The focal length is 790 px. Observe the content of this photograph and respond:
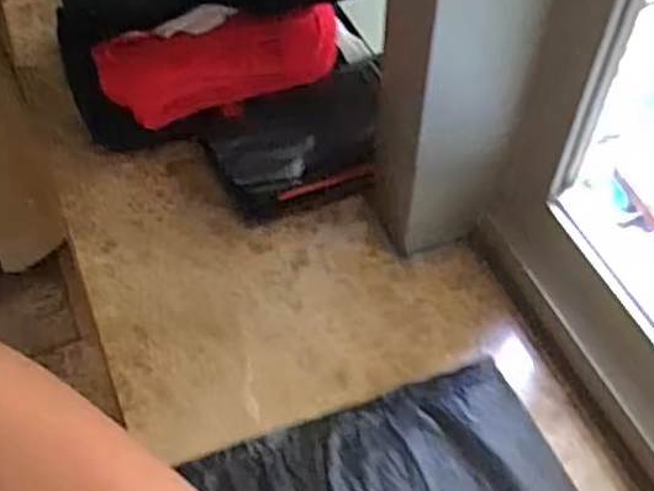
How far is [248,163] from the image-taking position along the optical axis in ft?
1.939

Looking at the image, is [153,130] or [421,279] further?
[153,130]

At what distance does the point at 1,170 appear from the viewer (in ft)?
4.369

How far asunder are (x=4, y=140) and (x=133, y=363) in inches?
36.05

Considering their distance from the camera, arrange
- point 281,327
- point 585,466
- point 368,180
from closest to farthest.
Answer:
point 585,466
point 281,327
point 368,180

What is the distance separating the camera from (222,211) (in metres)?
0.592

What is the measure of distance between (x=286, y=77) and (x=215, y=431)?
10.98 inches

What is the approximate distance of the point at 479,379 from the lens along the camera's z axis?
0.510 metres

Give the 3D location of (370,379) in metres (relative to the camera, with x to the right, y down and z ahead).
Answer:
(0.028, 0.087, 0.510)

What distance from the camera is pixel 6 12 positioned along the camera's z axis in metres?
0.764

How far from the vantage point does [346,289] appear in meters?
0.552

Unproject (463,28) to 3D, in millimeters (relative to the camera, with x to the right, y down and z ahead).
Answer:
(84, -134, 502)

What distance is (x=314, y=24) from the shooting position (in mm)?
611

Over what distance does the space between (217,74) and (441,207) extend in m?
0.197

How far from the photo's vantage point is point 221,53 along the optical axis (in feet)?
1.993

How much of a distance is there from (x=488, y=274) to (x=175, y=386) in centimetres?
23.0

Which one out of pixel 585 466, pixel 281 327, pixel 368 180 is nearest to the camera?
pixel 585 466

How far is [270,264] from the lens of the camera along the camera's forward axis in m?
0.560

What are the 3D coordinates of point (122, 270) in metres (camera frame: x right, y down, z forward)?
(-0.146, 0.018, 0.559)

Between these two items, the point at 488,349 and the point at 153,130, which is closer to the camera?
the point at 488,349

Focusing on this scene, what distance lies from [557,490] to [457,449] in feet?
0.204

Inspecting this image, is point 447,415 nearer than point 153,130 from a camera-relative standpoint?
Yes

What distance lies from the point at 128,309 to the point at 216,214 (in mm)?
103
